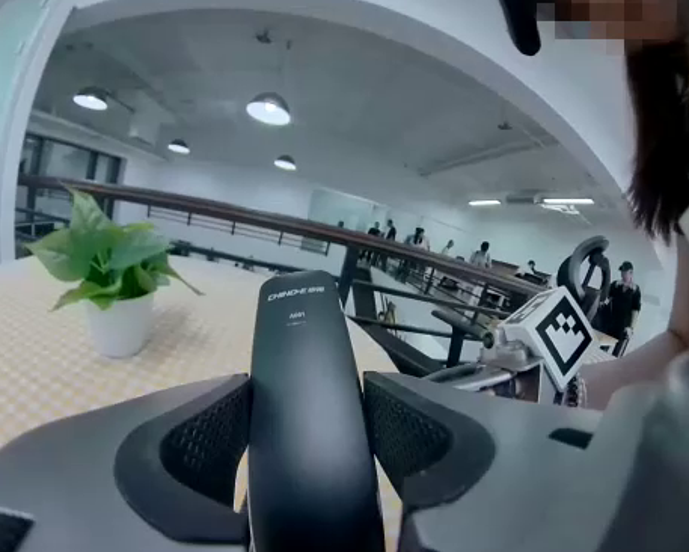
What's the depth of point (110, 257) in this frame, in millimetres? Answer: 177
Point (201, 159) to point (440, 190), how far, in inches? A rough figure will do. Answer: 264
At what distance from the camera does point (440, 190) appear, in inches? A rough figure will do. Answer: 239
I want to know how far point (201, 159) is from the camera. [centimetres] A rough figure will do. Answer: 489
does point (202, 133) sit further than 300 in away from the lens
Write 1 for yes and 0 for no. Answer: 0
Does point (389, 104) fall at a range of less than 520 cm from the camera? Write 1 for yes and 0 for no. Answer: 1
